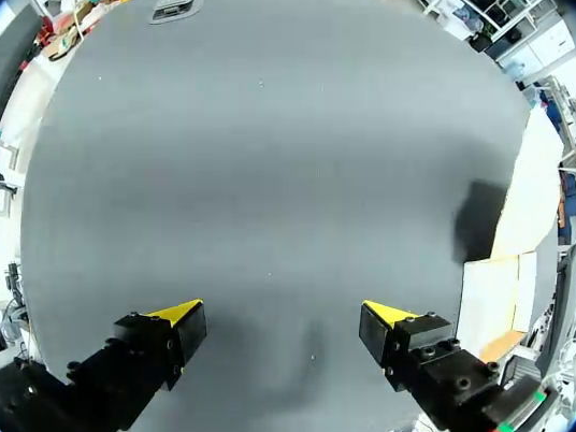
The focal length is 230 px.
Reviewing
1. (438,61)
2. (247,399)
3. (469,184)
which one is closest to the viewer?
(247,399)

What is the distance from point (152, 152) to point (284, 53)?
16.8 cm

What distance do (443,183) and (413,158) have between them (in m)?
0.049

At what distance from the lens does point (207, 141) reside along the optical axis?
175mm

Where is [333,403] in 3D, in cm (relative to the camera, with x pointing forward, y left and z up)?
(16.1, -4.6, -18.2)

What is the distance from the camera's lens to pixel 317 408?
0.159m

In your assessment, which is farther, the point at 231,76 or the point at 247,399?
the point at 231,76

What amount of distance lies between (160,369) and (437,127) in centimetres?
32.1

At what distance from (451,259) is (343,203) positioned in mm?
145

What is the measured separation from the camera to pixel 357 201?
0.187 metres

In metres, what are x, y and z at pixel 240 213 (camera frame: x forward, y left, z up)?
(0.172, 0.037, 0.002)

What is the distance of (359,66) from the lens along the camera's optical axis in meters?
0.211

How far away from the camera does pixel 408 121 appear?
21.0 centimetres

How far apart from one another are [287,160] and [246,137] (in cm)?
4.0

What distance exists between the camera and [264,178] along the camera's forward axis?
178 millimetres

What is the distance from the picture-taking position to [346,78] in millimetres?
205

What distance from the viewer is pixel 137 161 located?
0.163m

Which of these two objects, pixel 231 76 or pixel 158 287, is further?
pixel 231 76

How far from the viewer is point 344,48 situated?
0.212 metres

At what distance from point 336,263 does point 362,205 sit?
54 mm

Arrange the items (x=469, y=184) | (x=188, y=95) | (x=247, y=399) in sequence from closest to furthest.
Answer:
(x=247, y=399), (x=188, y=95), (x=469, y=184)

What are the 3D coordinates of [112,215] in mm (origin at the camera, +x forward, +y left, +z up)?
(154, 152, 2)

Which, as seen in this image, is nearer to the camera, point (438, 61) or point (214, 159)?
point (214, 159)
